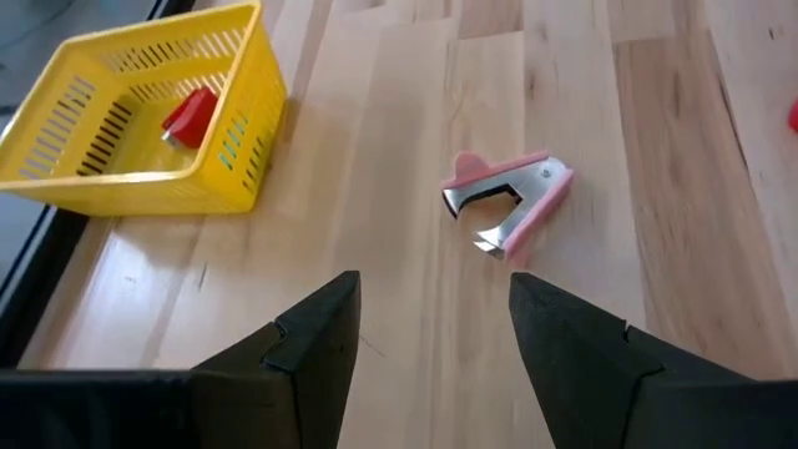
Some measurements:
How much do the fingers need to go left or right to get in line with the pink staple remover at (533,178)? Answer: Just about 4.7 cm right.
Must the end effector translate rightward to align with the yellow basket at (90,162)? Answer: no
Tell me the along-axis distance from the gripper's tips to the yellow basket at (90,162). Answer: Roughly 16.8 cm ahead of the tips.
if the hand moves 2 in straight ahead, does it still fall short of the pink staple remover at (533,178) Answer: yes
